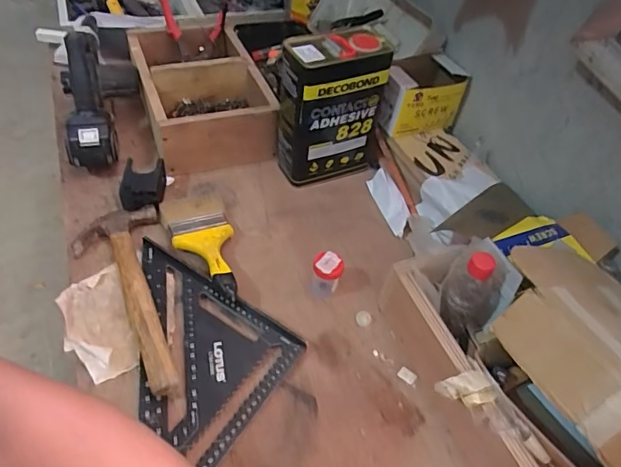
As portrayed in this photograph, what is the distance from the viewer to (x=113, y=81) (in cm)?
90.7

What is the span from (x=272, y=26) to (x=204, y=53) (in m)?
0.228

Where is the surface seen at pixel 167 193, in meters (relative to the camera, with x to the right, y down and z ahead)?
(-0.245, -0.069, 0.811)

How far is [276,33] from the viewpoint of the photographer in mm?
1147

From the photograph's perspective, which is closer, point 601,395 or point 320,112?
point 601,395

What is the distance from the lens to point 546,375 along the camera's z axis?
487 millimetres

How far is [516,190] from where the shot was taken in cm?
84.2

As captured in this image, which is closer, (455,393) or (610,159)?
(455,393)

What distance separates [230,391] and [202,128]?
1.430ft

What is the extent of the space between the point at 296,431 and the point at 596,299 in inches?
15.44

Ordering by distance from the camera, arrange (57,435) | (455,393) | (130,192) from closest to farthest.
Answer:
1. (57,435)
2. (455,393)
3. (130,192)

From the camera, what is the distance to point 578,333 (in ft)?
1.571

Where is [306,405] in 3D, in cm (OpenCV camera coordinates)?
(-0.6, 21.9, 60.5)

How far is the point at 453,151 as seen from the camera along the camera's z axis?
2.881 ft

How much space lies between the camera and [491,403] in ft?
1.749

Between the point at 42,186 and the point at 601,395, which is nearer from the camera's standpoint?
the point at 601,395

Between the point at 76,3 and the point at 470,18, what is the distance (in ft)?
3.842

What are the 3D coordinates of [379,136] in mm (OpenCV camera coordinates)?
(130, -183, 897)

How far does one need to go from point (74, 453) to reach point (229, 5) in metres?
1.473

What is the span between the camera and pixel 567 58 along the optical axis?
687mm

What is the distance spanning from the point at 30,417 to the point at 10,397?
2.1cm

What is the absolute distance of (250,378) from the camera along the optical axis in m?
0.612

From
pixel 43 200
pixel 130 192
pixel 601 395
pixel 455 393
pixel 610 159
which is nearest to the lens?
pixel 601 395
